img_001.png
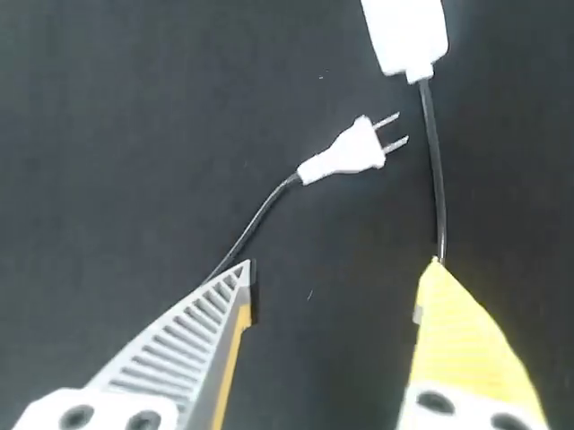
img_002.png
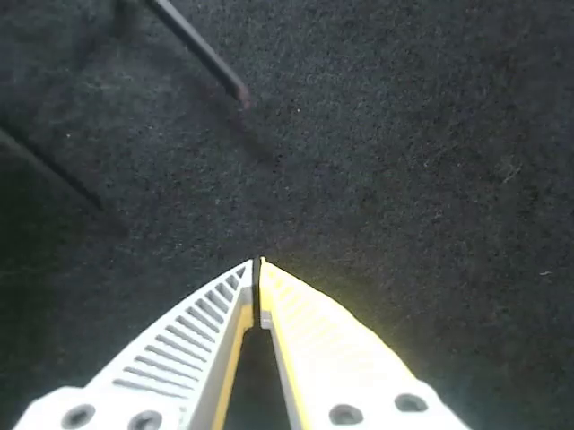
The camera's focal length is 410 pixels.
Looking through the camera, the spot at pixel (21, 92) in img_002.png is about 14.2 centimetres away.
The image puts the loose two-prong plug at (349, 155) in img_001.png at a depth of 19.0 centimetres.
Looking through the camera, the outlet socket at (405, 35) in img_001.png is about 18.0 centimetres away.
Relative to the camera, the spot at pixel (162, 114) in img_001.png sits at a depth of 19.1 centimetres.
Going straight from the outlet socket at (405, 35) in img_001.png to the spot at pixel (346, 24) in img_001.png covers 3.0 centimetres.
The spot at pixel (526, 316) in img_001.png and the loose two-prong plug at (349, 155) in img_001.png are 12.3 centimetres apart.
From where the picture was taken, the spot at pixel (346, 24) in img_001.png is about 19.4 centimetres away.
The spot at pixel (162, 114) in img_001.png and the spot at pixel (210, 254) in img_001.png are 7.0 centimetres apart.
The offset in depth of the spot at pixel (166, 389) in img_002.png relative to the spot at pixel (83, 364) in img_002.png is -5.6 centimetres.
